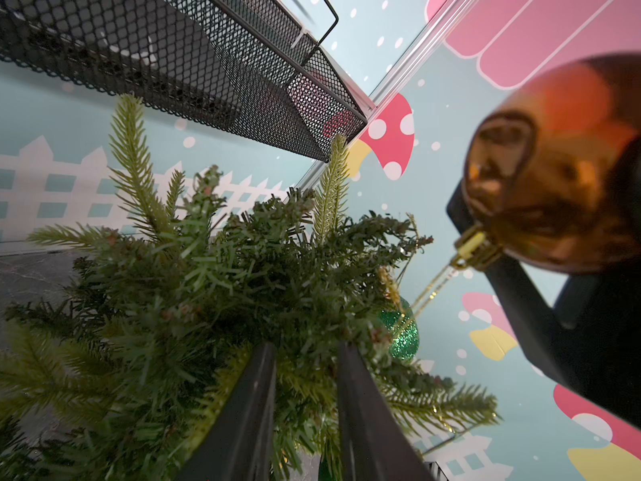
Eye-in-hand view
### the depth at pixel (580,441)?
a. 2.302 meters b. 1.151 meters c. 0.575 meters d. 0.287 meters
c

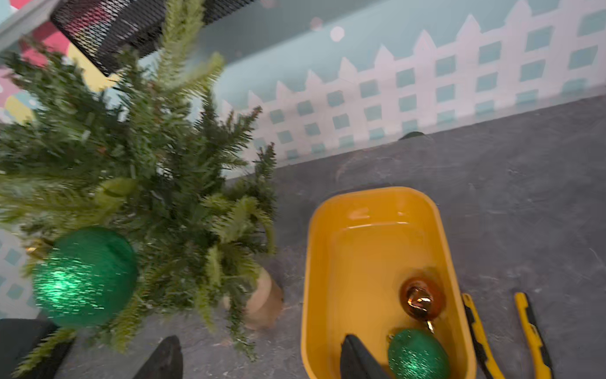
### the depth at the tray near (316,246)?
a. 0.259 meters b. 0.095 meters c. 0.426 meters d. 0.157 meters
c

